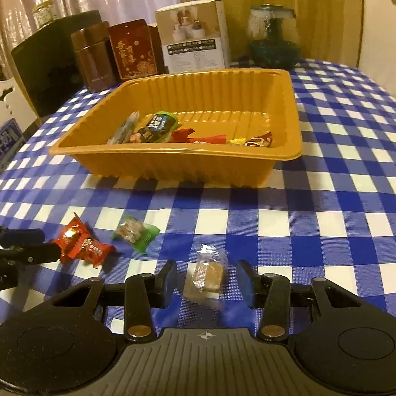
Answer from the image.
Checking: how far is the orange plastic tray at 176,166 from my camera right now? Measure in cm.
21.9cm

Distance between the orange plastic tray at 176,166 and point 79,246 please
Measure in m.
0.121m

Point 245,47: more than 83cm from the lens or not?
no

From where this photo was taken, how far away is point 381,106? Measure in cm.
31.8cm

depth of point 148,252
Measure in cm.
19.3cm

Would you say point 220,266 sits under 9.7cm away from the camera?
no

